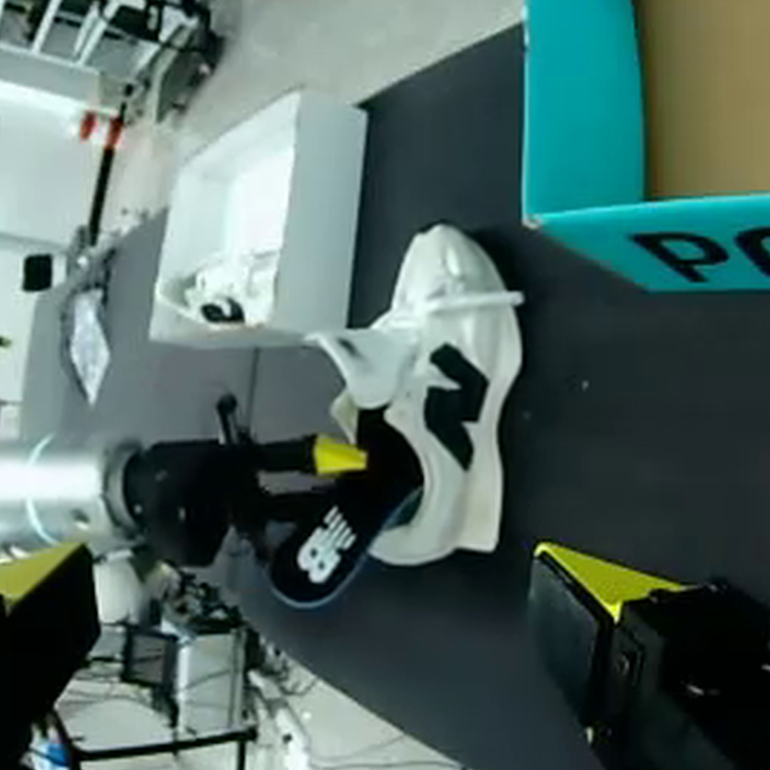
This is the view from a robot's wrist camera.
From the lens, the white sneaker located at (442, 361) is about 18.3 in away.
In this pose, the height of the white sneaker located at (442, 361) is 4.9 in.
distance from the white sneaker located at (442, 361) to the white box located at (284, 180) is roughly 18.9 in
